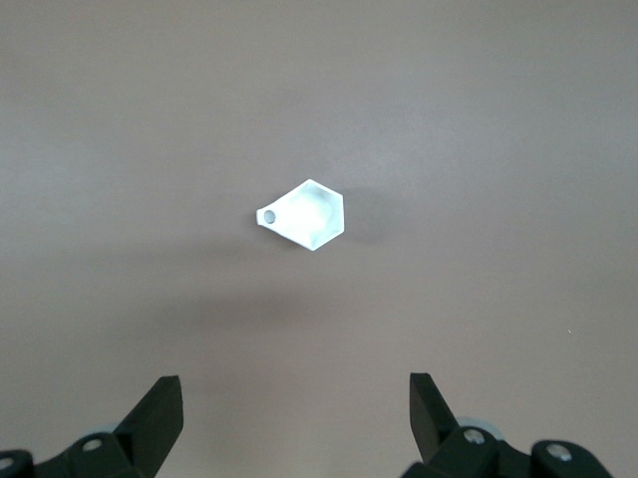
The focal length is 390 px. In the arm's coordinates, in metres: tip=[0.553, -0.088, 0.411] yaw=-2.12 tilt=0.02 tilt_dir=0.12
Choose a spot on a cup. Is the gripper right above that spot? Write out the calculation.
Cup: pixel (307, 215)
Where the gripper would land: (314, 252)
Gap right in the image ≈ -0.007 m
Gap up in the image ≈ 0.057 m
Image right, in the arm's axes = (cos(yaw), sin(yaw)) = (cos(-2.12), sin(-2.12)) = (-0.522, -0.853)
Image up, in the arm's axes = (-sin(yaw), cos(yaw)) = (0.853, -0.522)
Move = gap right * image right + gap up * image up = -0.007 * (-0.522, -0.853) + 0.057 * (0.853, -0.522) = (0.052, -0.024) m
Target = tip + move = (0.553, -0.088) + (0.052, -0.024) = (0.605, -0.112) m
Distance to move = sqrt(0.052^2 + (-0.024)^2) = 0.057 m
Lined up (within 0.02 m)? 0.057 >= 0.02, so no
